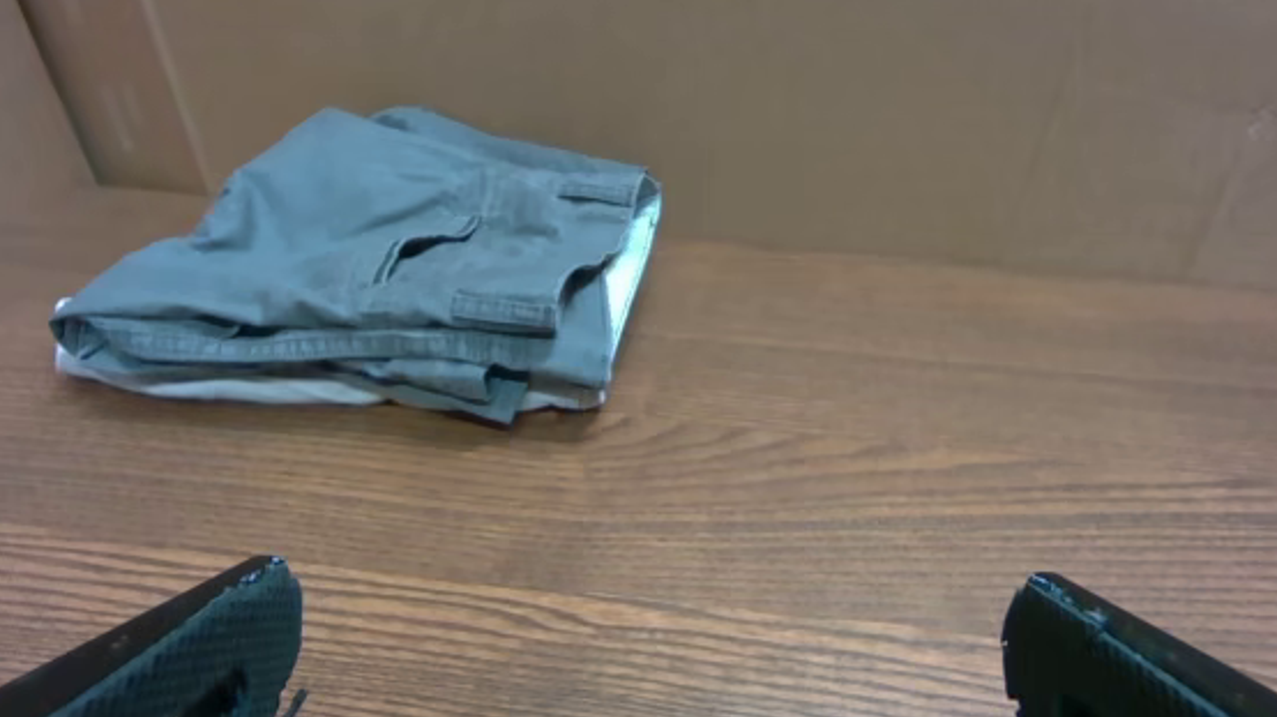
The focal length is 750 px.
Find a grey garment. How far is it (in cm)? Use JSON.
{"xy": [369, 266], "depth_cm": 37.4}
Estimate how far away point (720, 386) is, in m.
0.433
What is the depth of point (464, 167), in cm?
49.6
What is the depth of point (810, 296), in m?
0.536
